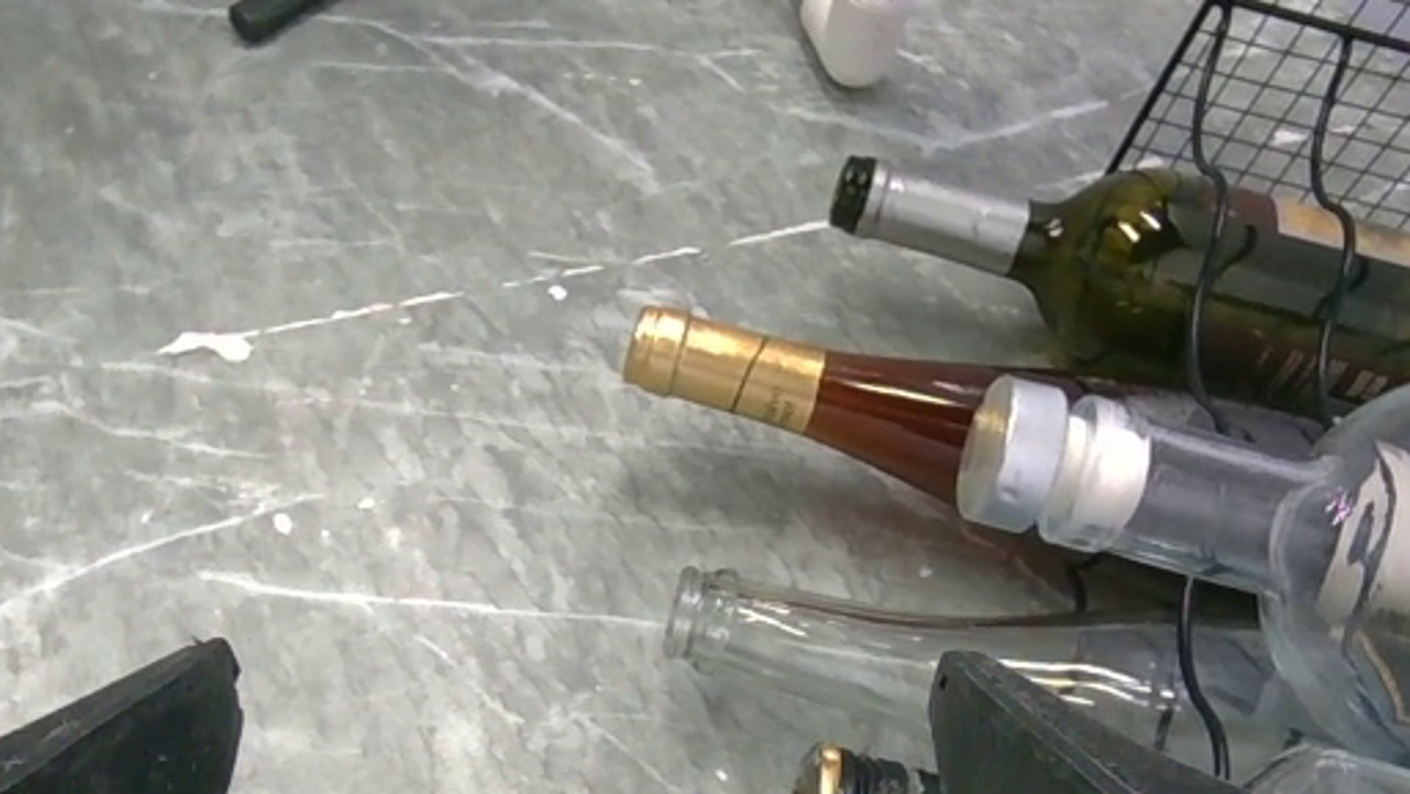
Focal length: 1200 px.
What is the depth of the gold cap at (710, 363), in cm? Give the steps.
Real span ≈ 6.1 cm
Edge pixels: (632, 342), (814, 393)
Apparent span = √((814 − 632)² + (393 − 342)²) = 189 px
Depth = focal length × real span / apparent span = 1200 × 6.1 / 189 = 38.7 cm
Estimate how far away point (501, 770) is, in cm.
37.7
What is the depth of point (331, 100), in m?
0.514
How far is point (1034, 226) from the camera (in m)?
0.430
